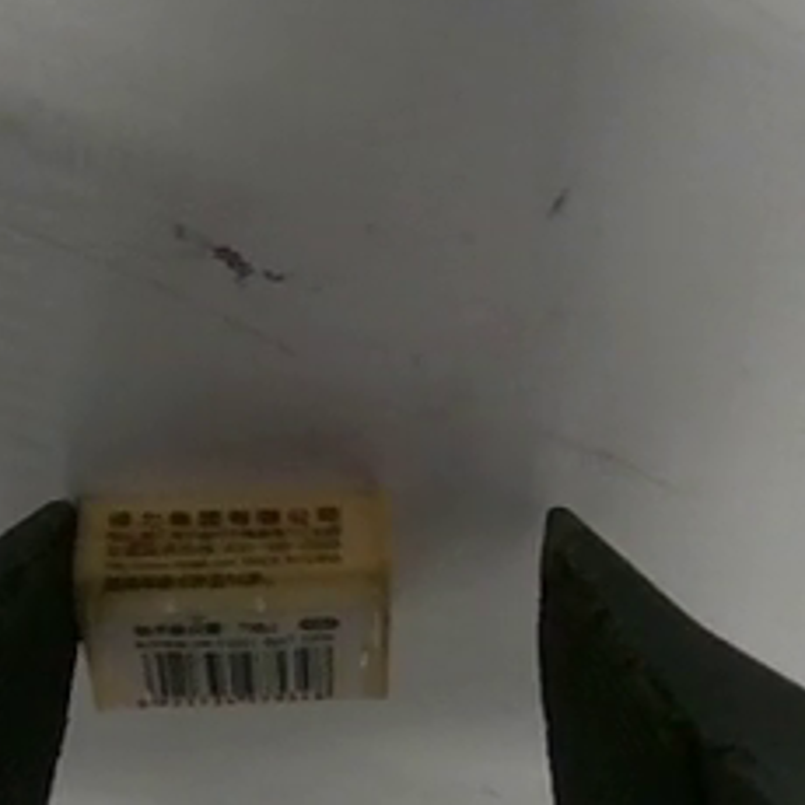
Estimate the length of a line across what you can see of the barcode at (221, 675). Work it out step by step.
True size ≈ 2.0 cm
Edge pixels: (145, 677), (331, 673)
Apparent size = sqrt((331 - 145)^2 + (677 - 673)^2) = 186 px
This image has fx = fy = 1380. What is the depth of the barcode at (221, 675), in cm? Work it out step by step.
Distance from the camera = focal length * true size / apparent size = 1380 * 2.0 / 186 = 14.8 cm
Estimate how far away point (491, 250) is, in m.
0.130
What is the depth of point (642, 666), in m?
0.099
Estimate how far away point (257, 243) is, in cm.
12.8
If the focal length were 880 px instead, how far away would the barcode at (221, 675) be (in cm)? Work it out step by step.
Distance from the camera = focal length * true size / apparent size = 880 * 2.0 / 186 = 9.5 cm
